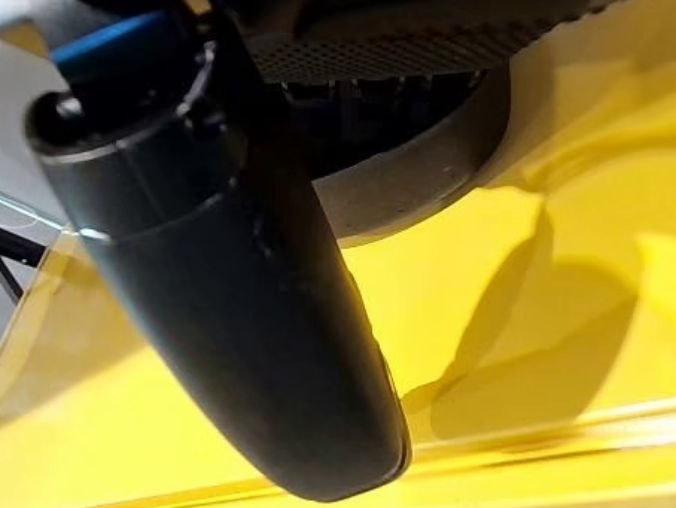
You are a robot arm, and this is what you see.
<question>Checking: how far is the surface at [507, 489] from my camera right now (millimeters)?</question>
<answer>115</answer>
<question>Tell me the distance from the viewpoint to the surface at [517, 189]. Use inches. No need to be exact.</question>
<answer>6</answer>
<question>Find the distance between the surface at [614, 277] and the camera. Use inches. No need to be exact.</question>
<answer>5</answer>
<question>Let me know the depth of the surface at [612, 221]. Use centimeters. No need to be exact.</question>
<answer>13</answer>
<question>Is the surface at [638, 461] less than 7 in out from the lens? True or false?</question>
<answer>True.</answer>
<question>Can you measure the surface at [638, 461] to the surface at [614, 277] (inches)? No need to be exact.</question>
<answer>2</answer>
